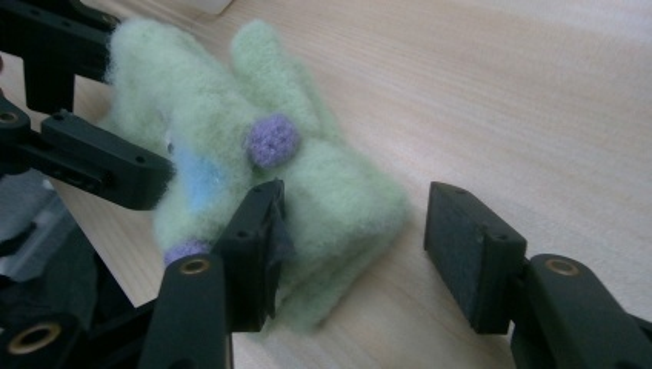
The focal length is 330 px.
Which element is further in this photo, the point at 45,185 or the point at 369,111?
the point at 45,185

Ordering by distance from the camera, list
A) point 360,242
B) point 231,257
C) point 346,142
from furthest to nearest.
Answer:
1. point 346,142
2. point 360,242
3. point 231,257

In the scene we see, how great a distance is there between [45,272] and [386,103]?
35.1 cm

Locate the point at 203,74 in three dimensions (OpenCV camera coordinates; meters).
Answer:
(-0.044, -0.041, 0.121)

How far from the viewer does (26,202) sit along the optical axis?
1.32 m

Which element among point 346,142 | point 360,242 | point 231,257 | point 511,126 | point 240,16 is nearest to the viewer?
point 231,257

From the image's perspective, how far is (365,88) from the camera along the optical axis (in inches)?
5.70

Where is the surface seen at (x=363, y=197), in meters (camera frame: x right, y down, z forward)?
(0.011, 0.003, 0.092)

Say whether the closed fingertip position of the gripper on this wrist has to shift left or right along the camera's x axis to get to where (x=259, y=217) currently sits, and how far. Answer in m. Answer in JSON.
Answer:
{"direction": "left", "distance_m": 0.024}

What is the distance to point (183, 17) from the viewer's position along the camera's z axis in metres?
0.22

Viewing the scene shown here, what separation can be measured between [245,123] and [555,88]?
109mm

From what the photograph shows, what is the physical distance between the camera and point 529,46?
0.12 m

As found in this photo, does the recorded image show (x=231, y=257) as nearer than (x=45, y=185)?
Yes

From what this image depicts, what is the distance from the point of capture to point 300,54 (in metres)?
0.17

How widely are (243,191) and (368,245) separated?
4.3 centimetres

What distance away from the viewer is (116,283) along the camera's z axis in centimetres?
24.8

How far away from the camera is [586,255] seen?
0.311ft

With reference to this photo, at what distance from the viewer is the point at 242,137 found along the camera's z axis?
11.6cm

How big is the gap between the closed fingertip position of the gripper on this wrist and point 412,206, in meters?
0.02

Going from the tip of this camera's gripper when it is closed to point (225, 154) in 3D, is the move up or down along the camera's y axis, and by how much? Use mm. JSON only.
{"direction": "up", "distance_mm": 19}

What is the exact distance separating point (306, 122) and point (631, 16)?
0.12 m

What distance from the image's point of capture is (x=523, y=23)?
130 mm

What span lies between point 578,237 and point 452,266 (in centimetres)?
4.7

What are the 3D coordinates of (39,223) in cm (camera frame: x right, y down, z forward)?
(-107.5, 14.4, 124.7)

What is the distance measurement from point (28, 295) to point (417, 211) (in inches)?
14.73

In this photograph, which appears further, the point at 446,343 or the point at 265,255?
the point at 446,343

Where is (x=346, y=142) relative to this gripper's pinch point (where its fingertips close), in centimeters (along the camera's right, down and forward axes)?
(0.0, -2.6, 2.4)
